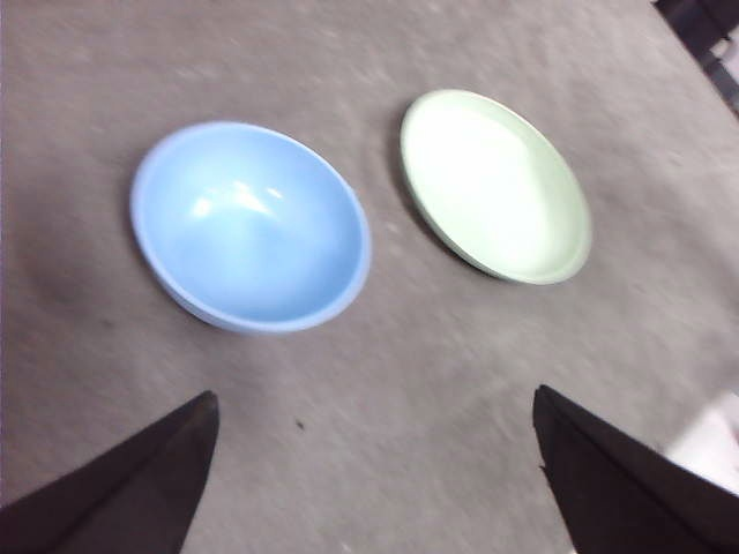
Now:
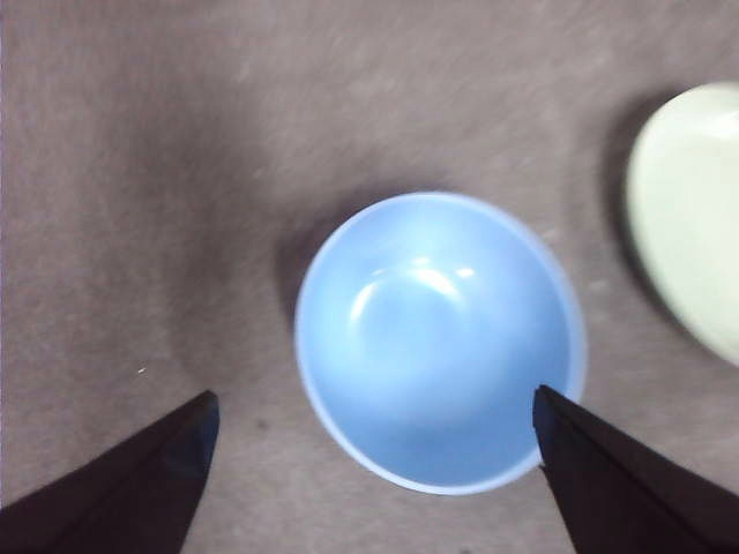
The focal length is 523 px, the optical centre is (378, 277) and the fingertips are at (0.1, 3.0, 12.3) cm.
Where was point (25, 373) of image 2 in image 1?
out of view
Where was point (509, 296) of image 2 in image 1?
[315, 212]
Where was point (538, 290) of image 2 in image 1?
[336, 204]
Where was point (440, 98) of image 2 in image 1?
[255, 89]
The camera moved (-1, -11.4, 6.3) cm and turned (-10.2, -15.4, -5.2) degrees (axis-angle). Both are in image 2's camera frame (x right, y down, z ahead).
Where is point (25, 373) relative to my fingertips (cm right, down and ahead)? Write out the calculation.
In image 1: out of view, so can't triangulate
Depth ≈ 24.5 cm
Right of the camera = (x - centre x) * depth / focal length = (25 - 378) * 24.5 / 523 = -16.5 cm
Down from the camera = (y - centre y) * depth / focal length = (373 - 277) * 24.5 / 523 = 4.5 cm
From the fingertips = (right, down, depth) - fingertips = (-16.5, 4.5, 24.5) - (0.1, 3.0, 12.3) = (-16.6, 1.5, 12.2) cm
Between the fingers? no
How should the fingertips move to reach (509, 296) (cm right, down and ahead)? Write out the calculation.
In image 1: (315, 212)
Lens distortion: small
Without the rotation = (315, 212) rotated by (10.2, 15.4, 5.2) degrees = (468, 114)
Parallax in y = 114 - 296 = -182 px
Pixels from centre = 114 - 277 = -163 px
Depth = (focal length * move down - pixels from centre * move ahead) / parallax = (523 * (-11.4) - (-163) * 6.3) / (-182) = (-5962.2 - (-1026.9)) / (-182) = -4935.3 / (-182) = 27.1 cm
Right of the camera = (x - centre x) * depth / focal length = (509 - 378) * 27.1 / 523 = 6.8 cm
Down from the camera = (y - centre y) * depth / focal length = (296 - 277) * 27.1 / 523 = 1.0 cm
From the fingertips = (right, down, depth) - fingertips = (6.8, 1.0, 27.1) - (0.1, 3.0, 12.3) = (6.7, -2.0, 14.8) cm
Between the fingers? no
